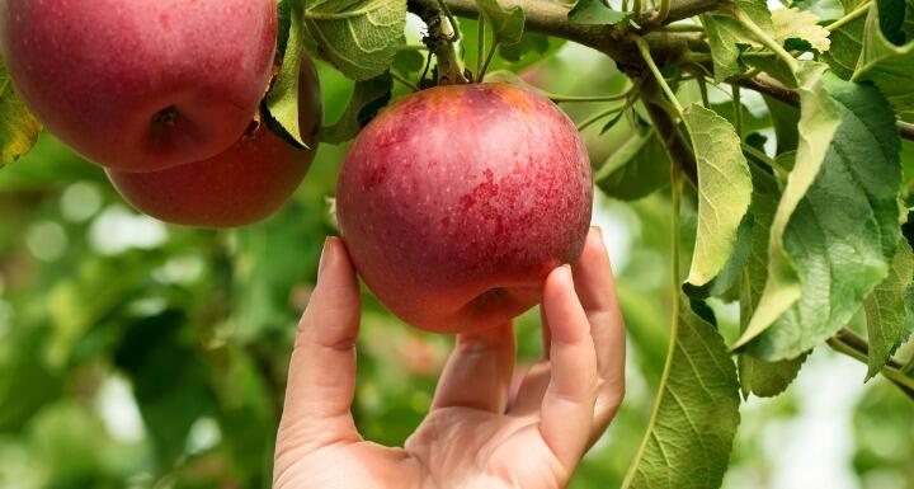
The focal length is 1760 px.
Query: From where this photo was taken, how far away is the apple near <463, 203>? [m] Answer in a sentence.
Result: The distance from the camera to the apple near <463, 203> is 0.553 m.
Query: Where along the depth axis is the yellowing leaf near <716, 191>, counting from the camera? [m] Answer in a sentence.
Result: The range from the camera to the yellowing leaf near <716, 191> is 0.553 m.
Query: Tell me the distance between the leaf near <827, 235> and the yellowing leaf near <716, 191>. [m] Answer in a sentence.
Result: A straight line from the leaf near <827, 235> to the yellowing leaf near <716, 191> would be 0.049 m long.
Query: What's the depth to the point at <257, 53>? [m] Answer in a sentence.
Result: The scene depth at the point at <257, 53> is 0.530 m.
Query: the depth at the point at <429, 272>? [m] Answer in a sentence.
Result: Along the camera's viewing axis, the point at <429, 272> is 0.559 m out.
Query: Work out how far the leaf near <827, 235> is from the camera's viewpoint. [m] Answer in a sentence.
Result: As far as I can tell, the leaf near <827, 235> is 0.515 m from the camera.
